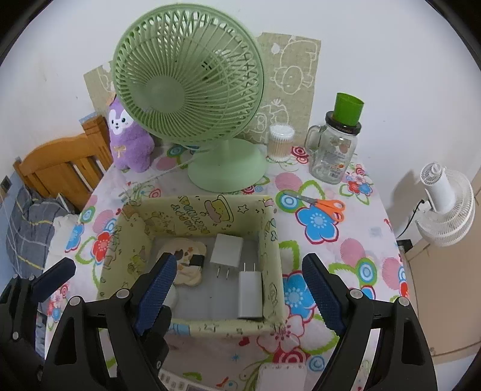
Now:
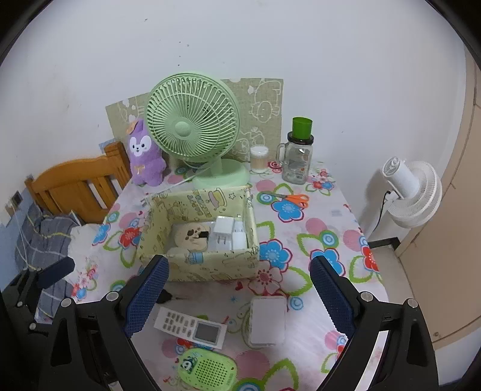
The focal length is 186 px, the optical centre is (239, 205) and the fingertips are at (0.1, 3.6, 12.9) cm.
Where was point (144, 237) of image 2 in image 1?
[111, 265]
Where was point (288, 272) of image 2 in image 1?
[312, 322]
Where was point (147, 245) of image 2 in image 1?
[112, 280]
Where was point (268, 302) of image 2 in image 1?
[281, 373]
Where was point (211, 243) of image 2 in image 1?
[207, 275]
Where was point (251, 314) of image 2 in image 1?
[259, 386]
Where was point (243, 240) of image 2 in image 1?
[256, 289]
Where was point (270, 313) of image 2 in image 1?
[283, 385]
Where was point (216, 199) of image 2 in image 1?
[217, 212]
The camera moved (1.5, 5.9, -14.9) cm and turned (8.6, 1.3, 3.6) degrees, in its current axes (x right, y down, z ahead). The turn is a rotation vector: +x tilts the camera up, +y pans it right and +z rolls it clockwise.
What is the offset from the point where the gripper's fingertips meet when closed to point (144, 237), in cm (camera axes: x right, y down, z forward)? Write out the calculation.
In image 1: (111, 265)
Lens distortion: too large to triangulate
Depth ≈ 29.3 cm
Right of the camera ≈ -16.6 cm
Down from the camera ≈ 5.5 cm
From the fingertips = (right, down, depth) - fingertips = (-16.6, 5.5, 29.3) - (0.1, 3.6, 12.9) = (-16.7, 1.9, 16.4) cm
If I closed now, would that point be between the fingertips? no
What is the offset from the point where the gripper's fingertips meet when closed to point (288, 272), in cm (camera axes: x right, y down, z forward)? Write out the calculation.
In image 1: (312, 322)
Lens distortion: too large to triangulate
Depth ≈ 33.4 cm
Right of the camera ≈ 9.5 cm
Down from the camera ≈ 12.8 cm
From the fingertips = (right, down, depth) - fingertips = (9.5, 12.8, 33.4) - (0.1, 3.6, 12.9) = (9.4, 9.2, 20.5) cm
If I closed now, would that point be between the fingertips? no
